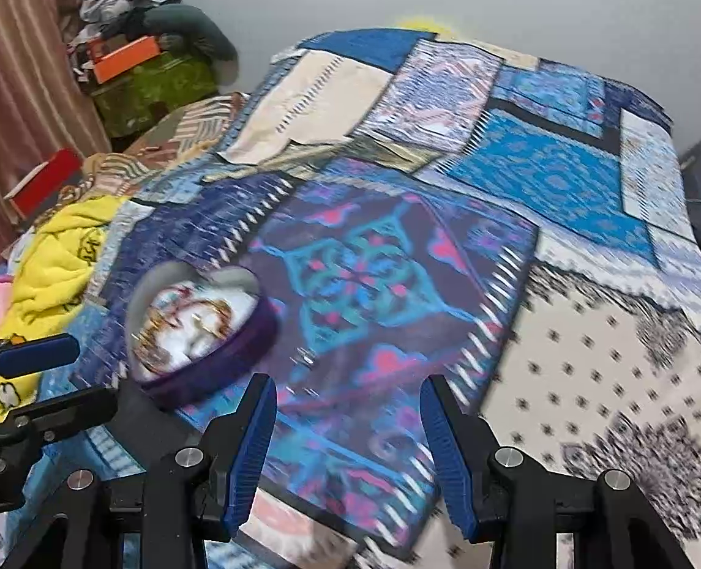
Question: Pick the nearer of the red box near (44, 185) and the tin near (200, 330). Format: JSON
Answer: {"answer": "tin"}

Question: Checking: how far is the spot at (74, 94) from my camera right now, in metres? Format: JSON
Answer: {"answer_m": 1.244}

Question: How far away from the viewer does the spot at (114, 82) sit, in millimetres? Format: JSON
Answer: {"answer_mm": 1178}

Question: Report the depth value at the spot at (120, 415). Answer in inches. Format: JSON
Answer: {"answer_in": 7.9}

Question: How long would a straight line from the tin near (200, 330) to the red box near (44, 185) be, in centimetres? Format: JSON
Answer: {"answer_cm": 116.1}

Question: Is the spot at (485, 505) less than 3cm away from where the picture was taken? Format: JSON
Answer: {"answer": false}

